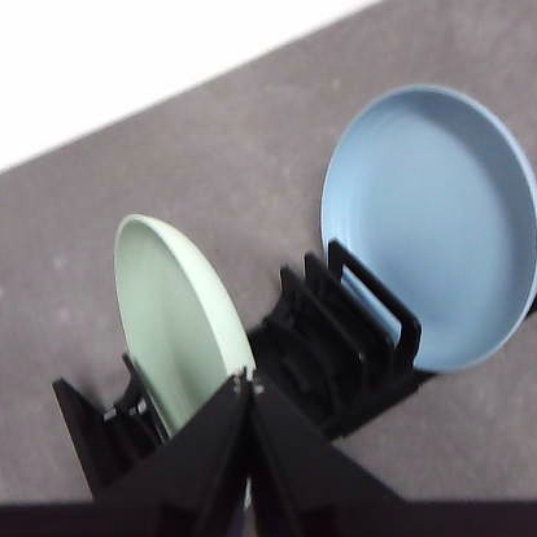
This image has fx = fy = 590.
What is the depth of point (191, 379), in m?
0.434
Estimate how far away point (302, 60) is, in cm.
78.8
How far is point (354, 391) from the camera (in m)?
0.432
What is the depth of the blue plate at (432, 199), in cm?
43.7
